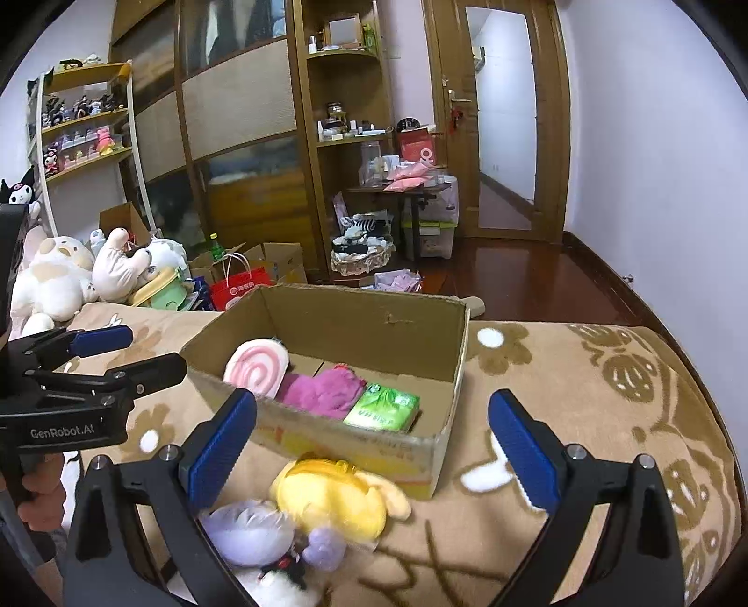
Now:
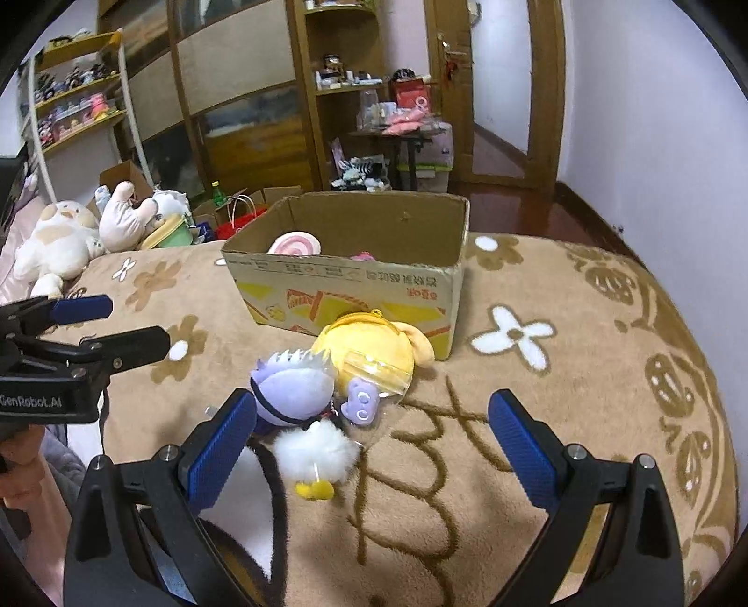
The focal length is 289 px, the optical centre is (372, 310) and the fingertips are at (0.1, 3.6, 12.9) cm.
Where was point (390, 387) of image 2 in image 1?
[355, 544]
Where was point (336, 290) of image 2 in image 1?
[297, 431]
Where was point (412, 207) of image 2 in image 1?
[399, 309]
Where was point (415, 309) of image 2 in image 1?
[389, 463]
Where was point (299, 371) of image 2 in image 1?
[249, 532]
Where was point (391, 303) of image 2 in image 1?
[359, 455]
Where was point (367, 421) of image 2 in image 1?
[330, 568]
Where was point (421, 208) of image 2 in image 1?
[411, 310]
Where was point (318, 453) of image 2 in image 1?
[271, 605]
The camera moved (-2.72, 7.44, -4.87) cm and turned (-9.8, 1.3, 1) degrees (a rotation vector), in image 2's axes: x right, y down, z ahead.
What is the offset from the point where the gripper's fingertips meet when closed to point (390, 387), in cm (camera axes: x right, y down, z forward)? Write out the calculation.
In image 1: (355, 544)
Lens distortion: too large to triangulate
Depth ≈ 22.8 cm
Right of the camera ≈ 1.4 cm
Down from the camera ≈ 6.3 cm
Offset = (right, down, depth) - fingertips = (1.4, 6.3, 22.8) - (0.1, 3.6, 12.9) = (1.3, 2.7, 9.9) cm
Between the fingers? no
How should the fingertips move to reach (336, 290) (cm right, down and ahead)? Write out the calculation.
In image 1: (297, 431)
Lens distortion: too large to triangulate
Depth ≈ 25.5 cm
Right of the camera = (x - centre x) * depth / focal length = (336 - 372) * 25.5 / 289 = -3.2 cm
Down from the camera = (y - centre y) * depth / focal length = (290 - 310) * 25.5 / 289 = -1.8 cm
Offset = (right, down, depth) - fingertips = (-3.2, -1.8, 25.5) - (0.1, 3.6, 12.9) = (-3.3, -5.4, 12.6) cm
Between the fingers? no
